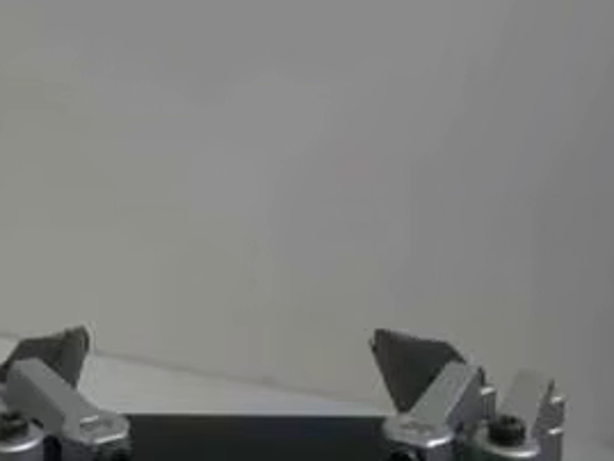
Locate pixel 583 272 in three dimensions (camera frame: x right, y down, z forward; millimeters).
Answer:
(194, 28, 571)

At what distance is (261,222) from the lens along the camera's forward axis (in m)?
0.58

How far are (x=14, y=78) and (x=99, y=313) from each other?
0.663ft

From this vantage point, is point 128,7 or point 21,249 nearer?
point 128,7

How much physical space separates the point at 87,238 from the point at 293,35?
228mm

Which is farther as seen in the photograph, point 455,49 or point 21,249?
point 21,249

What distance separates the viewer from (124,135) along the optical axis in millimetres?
568

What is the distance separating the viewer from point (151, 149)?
1.868 feet

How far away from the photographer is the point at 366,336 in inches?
23.31

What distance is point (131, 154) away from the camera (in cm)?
57.1

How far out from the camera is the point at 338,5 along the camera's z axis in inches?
21.21

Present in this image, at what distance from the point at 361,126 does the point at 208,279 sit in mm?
167

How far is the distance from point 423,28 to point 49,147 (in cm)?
30.0

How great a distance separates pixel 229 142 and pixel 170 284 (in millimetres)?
123

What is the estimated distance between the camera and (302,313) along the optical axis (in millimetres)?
592

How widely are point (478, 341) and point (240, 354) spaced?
0.590ft

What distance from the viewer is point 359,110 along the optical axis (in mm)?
555

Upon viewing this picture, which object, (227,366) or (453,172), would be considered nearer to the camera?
(453,172)

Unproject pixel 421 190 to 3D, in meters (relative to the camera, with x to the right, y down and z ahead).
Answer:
(0.081, -0.030, 0.565)

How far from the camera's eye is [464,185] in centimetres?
56.2

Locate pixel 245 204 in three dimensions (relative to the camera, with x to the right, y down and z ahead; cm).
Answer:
(-4.9, -2.1, 57.5)
